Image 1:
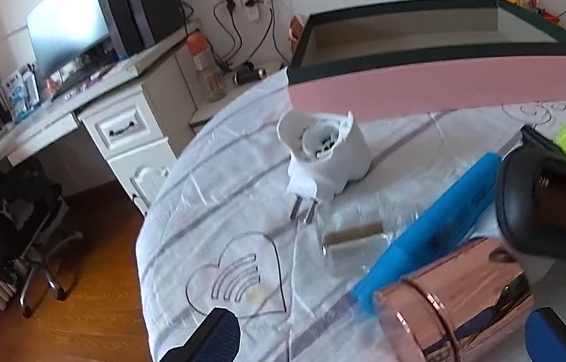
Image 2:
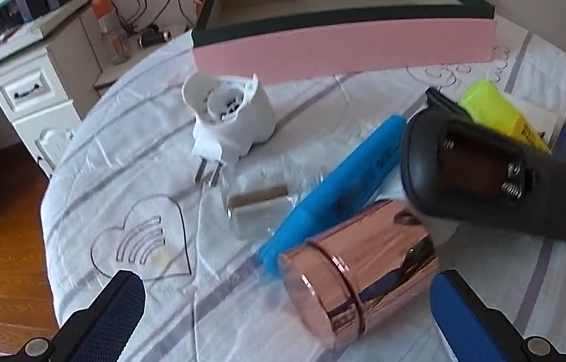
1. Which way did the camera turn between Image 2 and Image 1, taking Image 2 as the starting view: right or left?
Left
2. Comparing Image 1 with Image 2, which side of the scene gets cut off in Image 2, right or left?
Left
